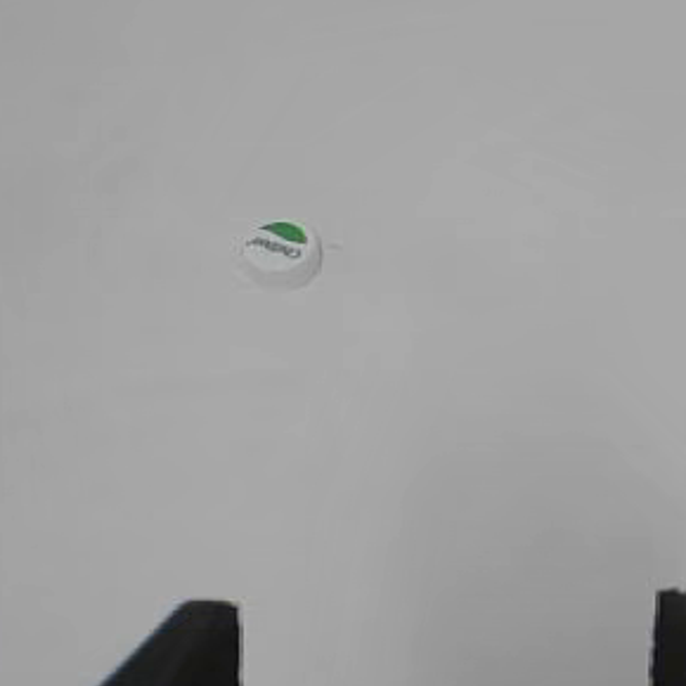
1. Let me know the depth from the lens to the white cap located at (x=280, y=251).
around 47.5 centimeters
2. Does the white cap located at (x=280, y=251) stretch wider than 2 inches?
no
